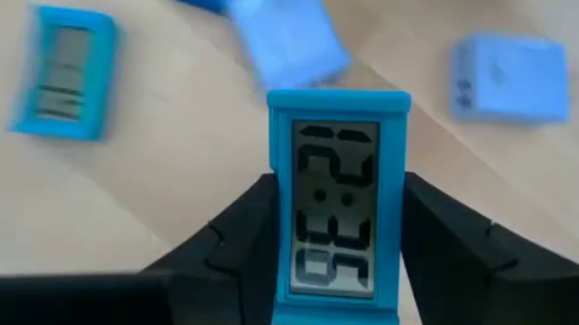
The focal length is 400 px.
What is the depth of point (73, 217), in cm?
19.0
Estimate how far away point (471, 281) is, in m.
0.065
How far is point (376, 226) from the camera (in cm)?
9.8
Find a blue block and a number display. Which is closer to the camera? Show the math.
Blue block: pixel (507, 68), depth: about 21.0 cm
Number display: pixel (335, 144), depth: about 9.8 cm
Compare the depths: 9.8 < 21.0
Closer to the camera: number display
